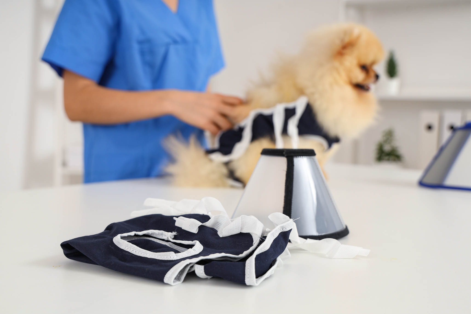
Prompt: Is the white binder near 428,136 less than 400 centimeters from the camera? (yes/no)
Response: yes

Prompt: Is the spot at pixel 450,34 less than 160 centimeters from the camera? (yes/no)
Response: no

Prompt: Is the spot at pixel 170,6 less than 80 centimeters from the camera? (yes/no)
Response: no

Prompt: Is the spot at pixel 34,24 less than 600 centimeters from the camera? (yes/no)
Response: yes

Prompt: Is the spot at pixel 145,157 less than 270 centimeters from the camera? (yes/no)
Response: yes

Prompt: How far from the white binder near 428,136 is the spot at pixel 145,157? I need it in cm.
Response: 147 centimeters

